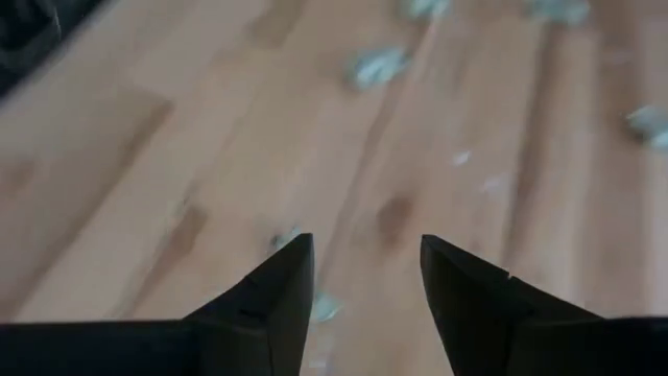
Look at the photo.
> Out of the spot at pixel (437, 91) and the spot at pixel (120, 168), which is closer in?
the spot at pixel (120, 168)
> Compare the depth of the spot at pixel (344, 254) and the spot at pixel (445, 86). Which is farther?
the spot at pixel (445, 86)
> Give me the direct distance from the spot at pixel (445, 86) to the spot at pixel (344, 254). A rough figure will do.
0.15 metres
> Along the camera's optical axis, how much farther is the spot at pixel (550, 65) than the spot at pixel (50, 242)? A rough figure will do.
0.08 metres
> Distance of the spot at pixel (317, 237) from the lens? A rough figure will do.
0.19 metres
